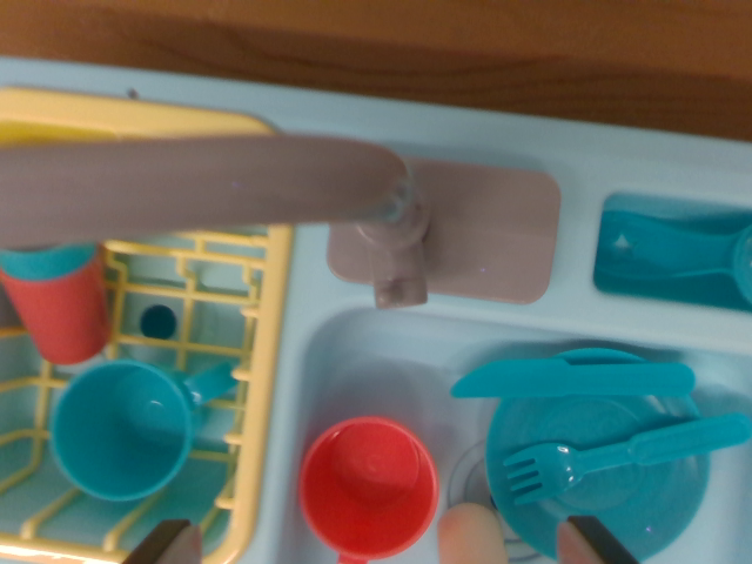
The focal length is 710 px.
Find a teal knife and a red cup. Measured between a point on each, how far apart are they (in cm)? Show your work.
Teal knife: pixel (536, 376), depth ≈ 32.4 cm
Red cup: pixel (369, 476), depth ≈ 34.1 cm
Difference in the image plane ≈ 9.0 cm
Depth difference = 34.1 - 32.4 = 1.7 cm
Distance = sqrt(difference in the image plane^2 + depth difference^2) = sqrt(9.0^2 + 1.7^2) = 9.2 cm
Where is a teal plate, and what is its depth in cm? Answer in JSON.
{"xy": [646, 504], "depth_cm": 32.7}
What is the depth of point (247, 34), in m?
0.389
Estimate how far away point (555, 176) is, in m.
0.277
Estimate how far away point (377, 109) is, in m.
0.286
